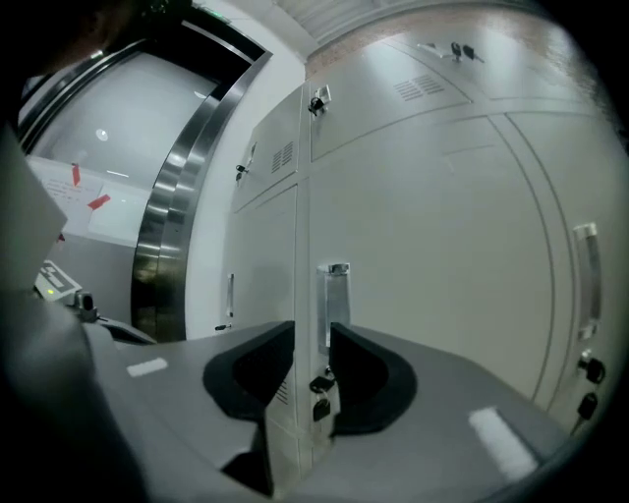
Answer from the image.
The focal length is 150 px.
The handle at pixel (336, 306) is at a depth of 163 millimetres.
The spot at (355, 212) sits 168 millimetres from the camera.
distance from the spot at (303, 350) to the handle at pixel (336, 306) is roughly 85 millimetres
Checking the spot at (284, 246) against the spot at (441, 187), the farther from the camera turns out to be the spot at (284, 246).
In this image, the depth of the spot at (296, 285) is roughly 206 millimetres.
